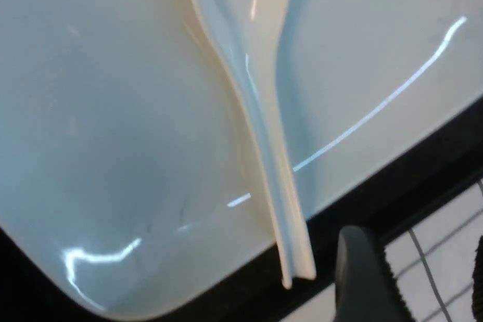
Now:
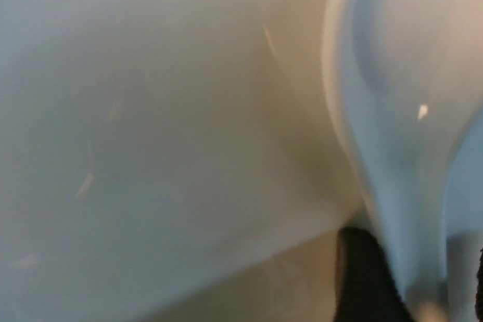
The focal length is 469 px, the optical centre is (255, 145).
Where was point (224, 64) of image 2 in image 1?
[150, 11]
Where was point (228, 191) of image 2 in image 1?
[159, 84]
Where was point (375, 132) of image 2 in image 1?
[237, 50]
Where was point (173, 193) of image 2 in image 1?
[128, 84]
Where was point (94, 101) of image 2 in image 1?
[83, 32]
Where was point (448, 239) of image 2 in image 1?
[290, 117]
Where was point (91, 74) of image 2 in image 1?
[82, 18]
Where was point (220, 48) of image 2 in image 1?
[148, 3]
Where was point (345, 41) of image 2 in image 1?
out of view
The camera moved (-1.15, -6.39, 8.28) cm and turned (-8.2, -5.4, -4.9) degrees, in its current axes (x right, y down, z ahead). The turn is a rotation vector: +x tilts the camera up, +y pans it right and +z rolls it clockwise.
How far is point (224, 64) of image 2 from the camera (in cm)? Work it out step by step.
In image 1: (150, 11)
Lens distortion: small
With the camera's turn undone = (150, 11) rotated by (8.2, 5.4, 4.9) degrees = (206, -70)
Parallax in y = -70 − 64 = -134 px
Pixels from centre = -70 − 145 = -215 px
Depth = (focal length × move down − pixels from centre × move ahead) / parallax = (469 × (-6.39) − (-215) × 8.28) / (-134) = (-2996.91 − (-1780.2)) / (-134) = -1216.71 / (-134) = 9.1 cm
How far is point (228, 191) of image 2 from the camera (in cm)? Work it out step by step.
In image 1: (159, 84)
Lens distortion: small
With the camera's turn undone = (159, 84) rotated by (8.2, 5.4, 4.9) degrees = (211, 9)
Parallax in y = 9 − 191 = -182 px
Pixels from centre = 9 − 145 = -136 px
Depth = (focal length × move down − pixels from centre × move ahead) / parallax = (469 × (-6.39) − (-136) × 8.28) / (-182) = (-2996.91 − (-1126.08)) / (-182) = -1870.83 / (-182) = 10.3 cm
